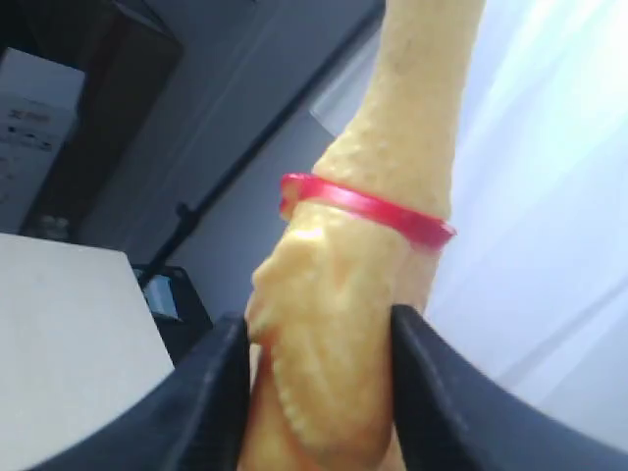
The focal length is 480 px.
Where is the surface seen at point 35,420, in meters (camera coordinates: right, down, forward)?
(-0.246, 0.183, 0.433)

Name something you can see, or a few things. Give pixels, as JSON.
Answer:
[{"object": "yellow rubber chicken", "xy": [343, 295]}]

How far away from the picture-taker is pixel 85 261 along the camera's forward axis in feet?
2.112

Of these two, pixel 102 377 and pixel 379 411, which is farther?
pixel 102 377

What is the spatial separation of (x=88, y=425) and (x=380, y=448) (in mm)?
484

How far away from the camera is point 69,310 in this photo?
1.839 feet

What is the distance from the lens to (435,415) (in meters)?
0.063

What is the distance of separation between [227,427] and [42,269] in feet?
1.976

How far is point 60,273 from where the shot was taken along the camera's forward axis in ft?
1.965

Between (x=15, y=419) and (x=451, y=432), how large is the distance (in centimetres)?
48.0

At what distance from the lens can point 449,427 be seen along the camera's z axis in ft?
0.191

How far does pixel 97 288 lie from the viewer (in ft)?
2.026

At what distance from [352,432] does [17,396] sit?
1.571 ft

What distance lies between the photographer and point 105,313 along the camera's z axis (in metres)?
0.592

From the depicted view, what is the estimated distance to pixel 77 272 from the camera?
2.027ft

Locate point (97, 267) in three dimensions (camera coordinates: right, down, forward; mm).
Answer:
(-287, 71, 650)
